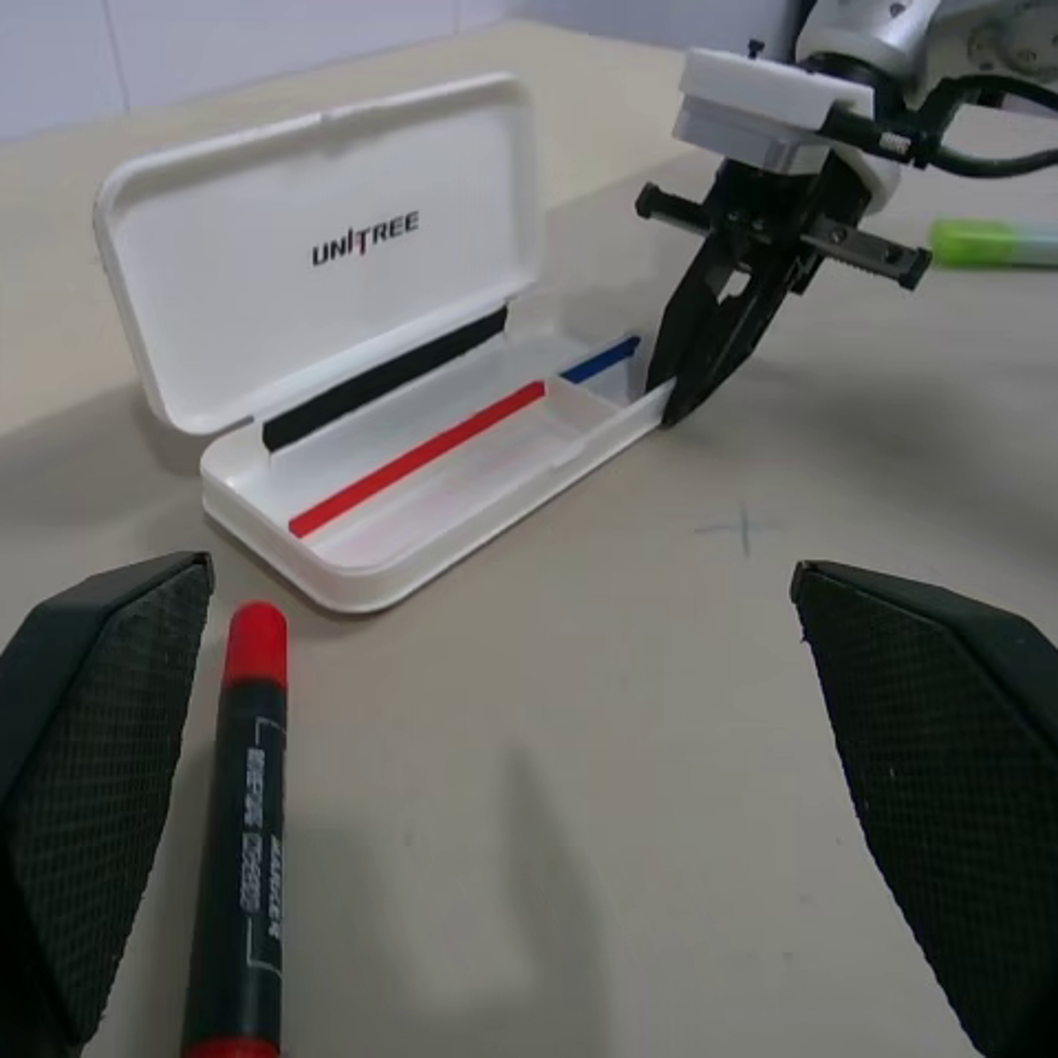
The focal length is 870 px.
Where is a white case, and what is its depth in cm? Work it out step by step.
Location: (250, 318)
Endpoints: (280, 123), (477, 547)
Span in pixels = sqrt((477 - 280)**2 + (547 - 123)**2) = 468 px
Real span ~ 13.3 cm
Depth = focal length * real span / span in pixels = 870 * 13.3 / 468 = 24.7 cm
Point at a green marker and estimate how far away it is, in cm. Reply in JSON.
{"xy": [964, 243], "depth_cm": 44.2}
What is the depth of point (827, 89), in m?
0.261
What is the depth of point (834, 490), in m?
0.297
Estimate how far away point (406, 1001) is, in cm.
17.0
